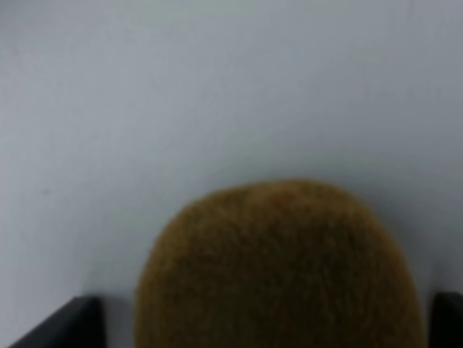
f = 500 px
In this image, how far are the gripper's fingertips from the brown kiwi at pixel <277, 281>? 3.3 cm
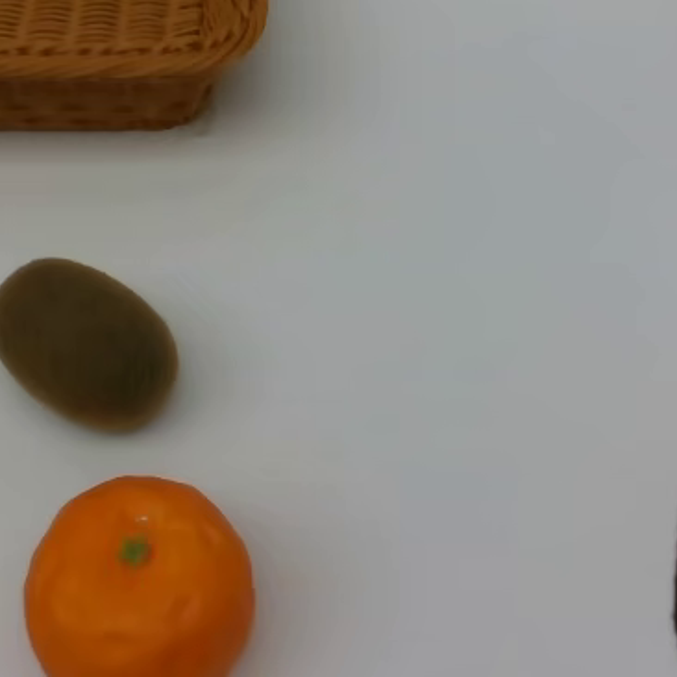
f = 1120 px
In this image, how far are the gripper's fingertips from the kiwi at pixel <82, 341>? 30.5 cm
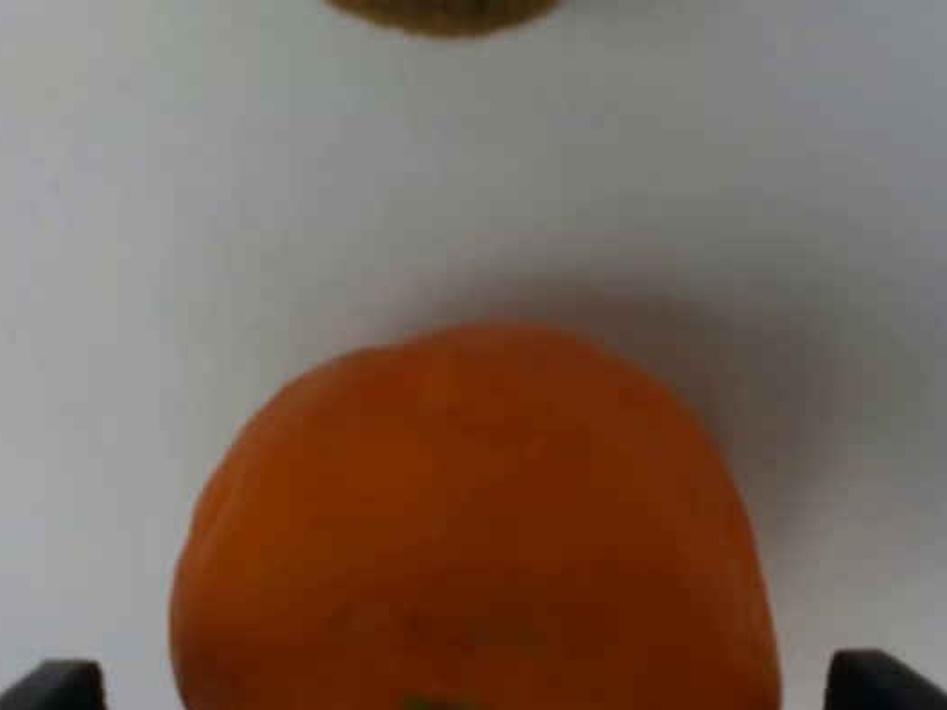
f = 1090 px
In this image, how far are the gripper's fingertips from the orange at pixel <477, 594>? 1.3 cm
